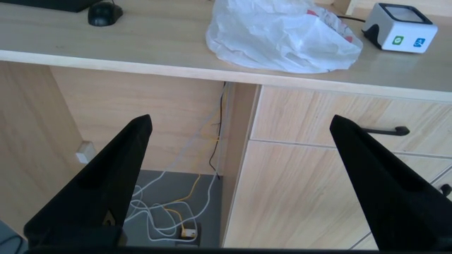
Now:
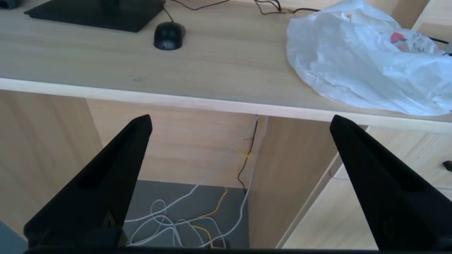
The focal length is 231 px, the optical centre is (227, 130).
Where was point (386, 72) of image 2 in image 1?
[252, 31]
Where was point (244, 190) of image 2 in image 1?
[218, 176]
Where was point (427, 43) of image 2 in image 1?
[334, 18]
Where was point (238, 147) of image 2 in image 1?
[207, 133]
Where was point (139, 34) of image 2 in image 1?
[79, 13]
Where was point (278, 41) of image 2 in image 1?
[208, 20]
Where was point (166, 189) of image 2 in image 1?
[143, 175]
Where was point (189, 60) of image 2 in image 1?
[114, 33]
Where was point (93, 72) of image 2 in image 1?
[20, 40]
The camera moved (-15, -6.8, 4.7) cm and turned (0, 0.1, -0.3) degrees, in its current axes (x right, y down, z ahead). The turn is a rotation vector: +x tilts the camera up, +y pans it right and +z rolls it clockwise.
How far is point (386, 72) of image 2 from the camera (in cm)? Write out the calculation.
Match in image 1: (252, 31)
Lens distortion: small
Corrected for the turn = (252, 31) rotated by (0, -0.1, 0.3) degrees = (252, 31)
Shift in x = 252 - 386 = -134 px
Pixels from centre = 252 - 227 = 25 px
Depth = (focal length · move right - pixels from centre · move ahead) / shift = (231 · (-15) - 25 · 4.7) / (-134) = (-3465 - 117.5) / (-134) = -3582.5 / (-134) = 26.7 cm
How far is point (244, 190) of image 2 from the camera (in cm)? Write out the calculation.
Match in image 1: (218, 176)
Lens distortion: small
Corrected for the turn = (218, 176) rotated by (0, -0.1, 0.3) degrees = (217, 176)
Shift in x = 217 - 244 = -27 px
Pixels from centre = 217 - 227 = -10 px
Depth = (focal length · move right - pixels from centre · move ahead) / shift = (231 · (-15) - (-10) · 4.7) / (-27) = (-3465 - (-47)) / (-27) = -3418 / (-27) = 126.6 cm
